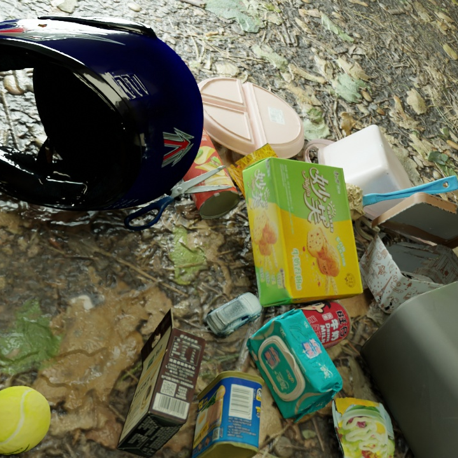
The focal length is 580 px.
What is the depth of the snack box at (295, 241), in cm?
87.9
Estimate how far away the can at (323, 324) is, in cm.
84.4
